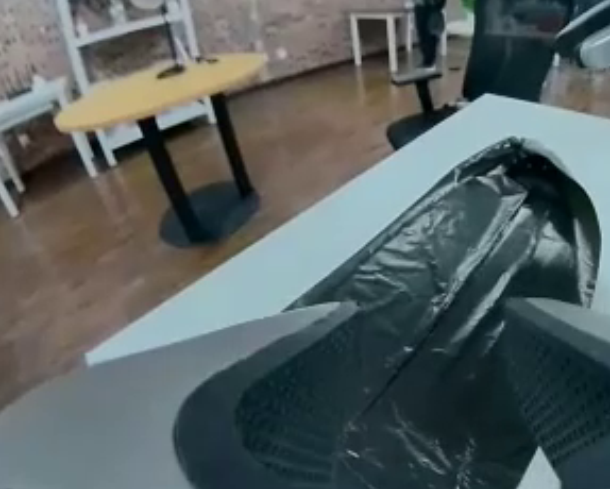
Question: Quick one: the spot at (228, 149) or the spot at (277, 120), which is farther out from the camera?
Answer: The spot at (277, 120).

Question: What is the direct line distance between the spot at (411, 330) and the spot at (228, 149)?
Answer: About 1.65 m.

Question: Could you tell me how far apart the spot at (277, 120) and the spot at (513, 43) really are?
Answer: About 2.21 m.

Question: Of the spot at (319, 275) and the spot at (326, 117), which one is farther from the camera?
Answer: The spot at (326, 117).

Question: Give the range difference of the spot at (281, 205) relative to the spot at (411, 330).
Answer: About 1.56 m.

